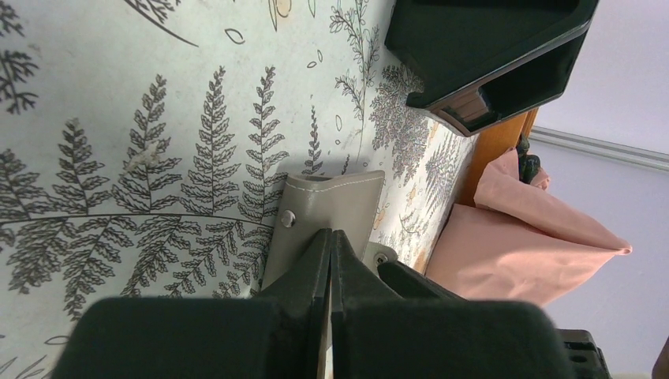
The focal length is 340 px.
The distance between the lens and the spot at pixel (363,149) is 18.2 centimetres.
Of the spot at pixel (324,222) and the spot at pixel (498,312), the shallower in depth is the spot at pixel (498,312).
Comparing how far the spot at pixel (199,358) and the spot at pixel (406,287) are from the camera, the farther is the spot at pixel (406,287).
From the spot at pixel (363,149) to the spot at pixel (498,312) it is 15.3 centimetres.
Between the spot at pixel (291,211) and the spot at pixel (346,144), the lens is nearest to the spot at pixel (291,211).
